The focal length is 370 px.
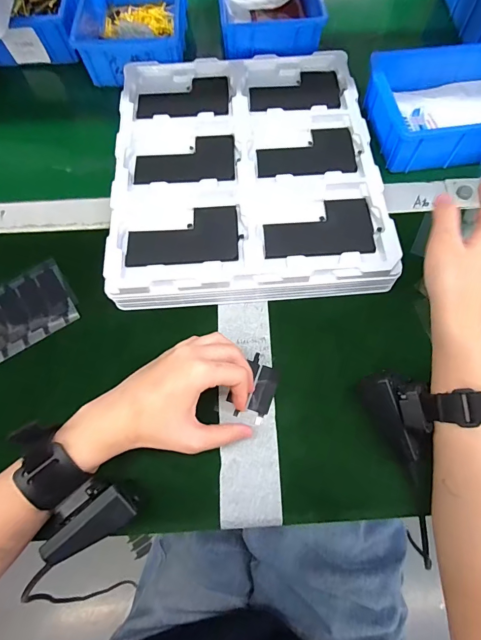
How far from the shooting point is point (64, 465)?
26.9 centimetres

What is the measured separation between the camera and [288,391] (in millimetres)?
339

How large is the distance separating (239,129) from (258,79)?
91 mm

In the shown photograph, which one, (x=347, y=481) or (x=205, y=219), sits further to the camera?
(x=205, y=219)

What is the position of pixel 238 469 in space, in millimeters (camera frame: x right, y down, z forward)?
(-1, 126, 317)

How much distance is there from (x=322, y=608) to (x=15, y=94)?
79.2 cm

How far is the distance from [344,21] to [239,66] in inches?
13.15

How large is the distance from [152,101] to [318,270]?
294 mm

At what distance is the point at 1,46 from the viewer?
0.493m

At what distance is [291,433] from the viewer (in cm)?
32.7

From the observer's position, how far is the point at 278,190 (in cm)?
37.8

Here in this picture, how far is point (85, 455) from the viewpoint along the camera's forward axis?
273 mm

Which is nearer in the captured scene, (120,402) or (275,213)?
(120,402)

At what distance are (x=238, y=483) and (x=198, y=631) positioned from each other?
8.41 inches

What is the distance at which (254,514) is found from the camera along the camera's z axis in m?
0.307

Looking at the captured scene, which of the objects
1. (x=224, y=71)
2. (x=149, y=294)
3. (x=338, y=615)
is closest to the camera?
(x=149, y=294)

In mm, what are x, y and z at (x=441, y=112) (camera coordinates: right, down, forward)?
(249, -257, 441)

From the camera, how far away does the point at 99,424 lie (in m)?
0.281

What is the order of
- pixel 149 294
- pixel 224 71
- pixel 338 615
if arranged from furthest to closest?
pixel 224 71 → pixel 338 615 → pixel 149 294

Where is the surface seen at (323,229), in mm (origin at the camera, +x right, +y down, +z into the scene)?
(83, -90, 362)

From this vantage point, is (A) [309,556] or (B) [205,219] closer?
(B) [205,219]

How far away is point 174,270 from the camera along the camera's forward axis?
34.6 centimetres

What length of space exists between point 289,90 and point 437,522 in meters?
0.467
